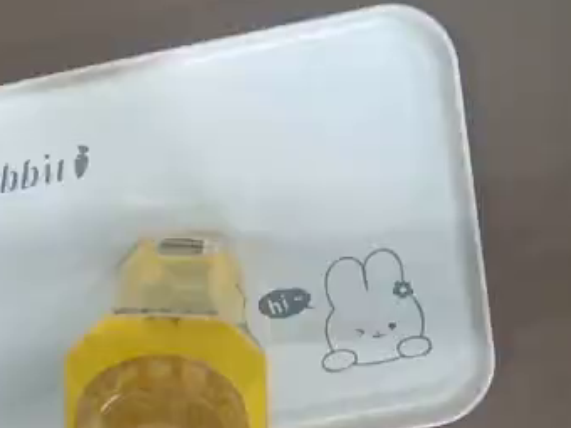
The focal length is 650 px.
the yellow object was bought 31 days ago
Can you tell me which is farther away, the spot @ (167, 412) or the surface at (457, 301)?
The surface at (457, 301)
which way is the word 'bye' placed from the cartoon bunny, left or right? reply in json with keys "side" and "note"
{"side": "left", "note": "the word is actually 'hi', not 'bye'"}
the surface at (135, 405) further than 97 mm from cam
Yes
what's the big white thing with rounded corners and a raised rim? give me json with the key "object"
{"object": "tray"}
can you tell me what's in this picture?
a white tray with a winking bunny drawing and some dark lettering sits on a brownish surface, with a yellow, partly see-through object in front of it.
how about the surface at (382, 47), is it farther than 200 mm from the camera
Yes
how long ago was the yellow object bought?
it was bought 31 days ago.
